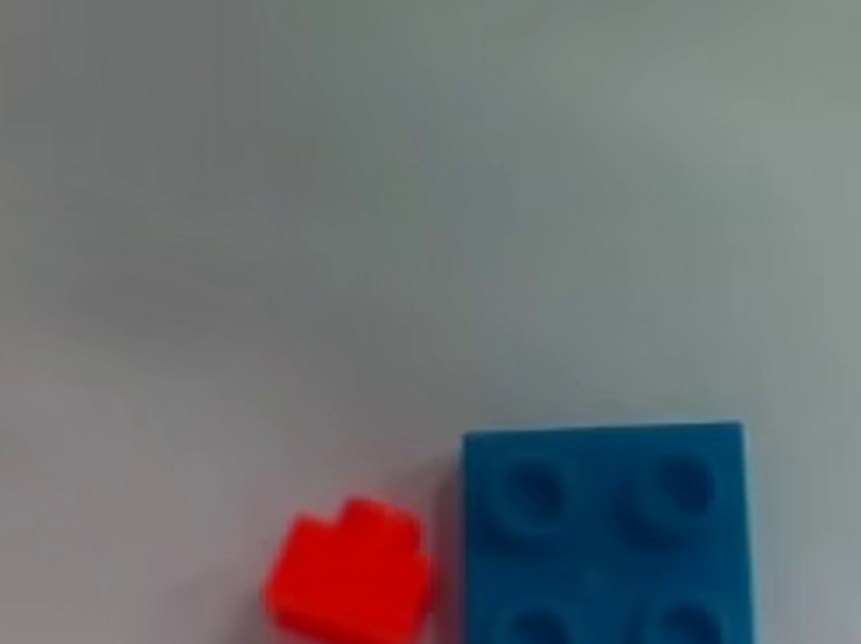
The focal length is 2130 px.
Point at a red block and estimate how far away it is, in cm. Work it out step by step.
Pixel: (351, 579)
Edges: (283, 548), (428, 599)
Size in pixels = √((428 - 283)² + (599 - 548)²) = 154 px
Physical size ≈ 1.6 cm
Depth = focal length · physical size / size in pixels = 2130 · 1.6 / 154 = 22.1 cm
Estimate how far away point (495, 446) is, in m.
0.23
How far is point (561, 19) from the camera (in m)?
0.26
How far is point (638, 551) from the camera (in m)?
0.23
